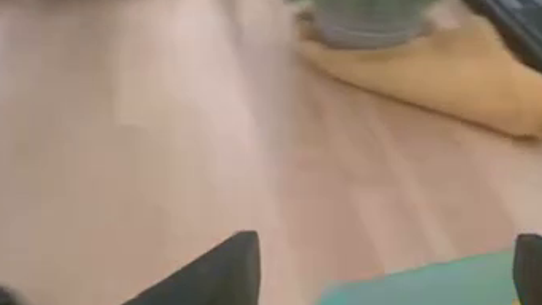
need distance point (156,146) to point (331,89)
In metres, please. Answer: 0.143 metres.
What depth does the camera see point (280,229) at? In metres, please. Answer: 0.312 metres.
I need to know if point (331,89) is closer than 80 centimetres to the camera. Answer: Yes.
